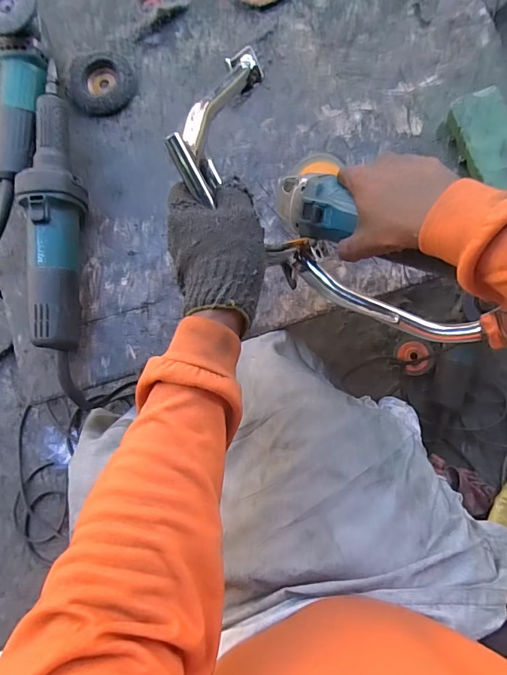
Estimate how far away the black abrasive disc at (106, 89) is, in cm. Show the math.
Opposite edges: (67, 84), (137, 84)
Actual span ≈ 10.0 cm
Span in pixels = 137 − 67 = 70 px
Focal length ≈ 420 px
Depth = focal length × actual span ÷ span in pixels = 420 × 10.0 ÷ 70 = 60.0 cm
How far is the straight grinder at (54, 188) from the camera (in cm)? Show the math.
Opposite edges: (51, 61), (51, 349)
Actual span ≈ 38.1 cm
Span in pixels = 349 − 61 = 288 px
Depth = focal length × actual span ÷ span in pixels = 420 × 38.1 ÷ 288 = 55.6 cm
